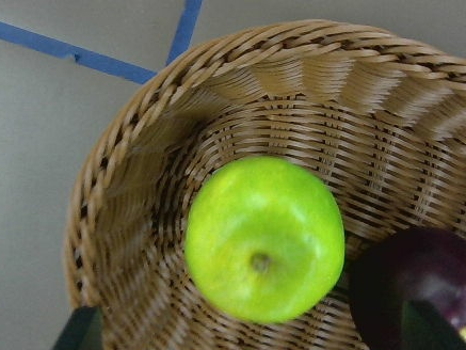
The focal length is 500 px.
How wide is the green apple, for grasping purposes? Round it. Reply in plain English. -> I'd put it at 8 centimeters.
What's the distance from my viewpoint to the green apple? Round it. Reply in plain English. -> It's about 23 centimeters away.
